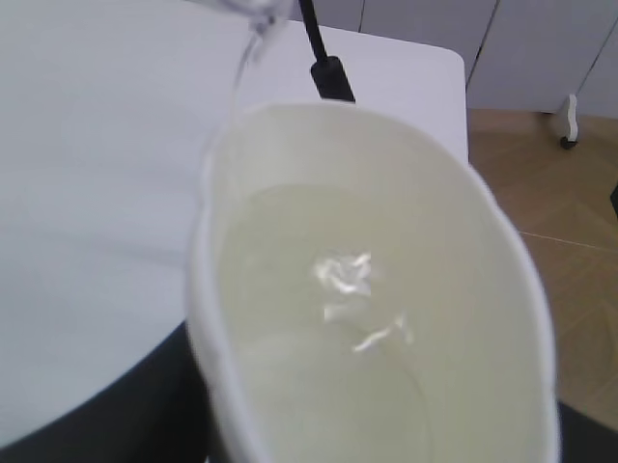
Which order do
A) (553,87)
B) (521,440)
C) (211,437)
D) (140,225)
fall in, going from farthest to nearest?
(553,87), (140,225), (211,437), (521,440)

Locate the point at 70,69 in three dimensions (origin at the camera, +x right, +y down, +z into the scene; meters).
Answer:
(-0.256, -0.157, 0.514)

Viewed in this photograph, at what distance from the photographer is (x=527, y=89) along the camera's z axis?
182.9cm

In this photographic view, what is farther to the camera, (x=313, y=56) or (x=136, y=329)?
(x=313, y=56)

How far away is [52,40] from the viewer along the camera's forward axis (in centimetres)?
55.3

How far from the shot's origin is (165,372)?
0.280 feet

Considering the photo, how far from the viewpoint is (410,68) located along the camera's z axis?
585 mm

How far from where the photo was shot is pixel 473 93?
72.54 inches

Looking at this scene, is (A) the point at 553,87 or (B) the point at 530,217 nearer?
(B) the point at 530,217

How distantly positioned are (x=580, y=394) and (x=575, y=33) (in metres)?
1.210

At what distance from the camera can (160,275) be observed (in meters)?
0.339

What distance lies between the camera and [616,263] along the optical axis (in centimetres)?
143.8

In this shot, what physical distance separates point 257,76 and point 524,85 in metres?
1.585

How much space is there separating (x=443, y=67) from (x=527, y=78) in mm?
1405

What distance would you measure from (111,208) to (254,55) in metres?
0.276

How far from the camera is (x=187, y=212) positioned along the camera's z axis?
382 millimetres

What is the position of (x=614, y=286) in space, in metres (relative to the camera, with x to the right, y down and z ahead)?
(0.876, 0.205, 1.376)
